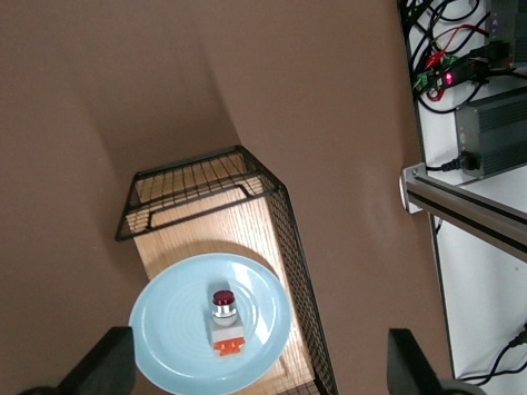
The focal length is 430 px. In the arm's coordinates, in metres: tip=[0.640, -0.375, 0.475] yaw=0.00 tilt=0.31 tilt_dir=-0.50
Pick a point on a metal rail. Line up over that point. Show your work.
Metal rail: at (517, 240)
Spot straight below the gripper: (190, 160)
Offset right in the image ≈ 0.335 m
Offset up in the image ≈ -0.073 m
Image right, in the arm's axes = (cos(yaw), sin(yaw)) = (cos(0.00), sin(0.00)) = (1.000, 0.000)
Image up, in the arm's axes = (-sin(yaw), cos(yaw)) = (0.000, 1.000)
Move = offset right * image right + offset up * image up = 0.335 * (1.000, 0.000) + (-0.073) * (0.000, 1.000) = (0.335, -0.073) m
New position = tip + move = (0.640, -0.375) + (0.335, -0.073) = (0.975, -0.448) m
Length of the move = sqrt(0.335^2 + (-0.073)^2) = 0.343 m
Lined up already (within 0.02 m)? 0.343 >= 0.02, so no
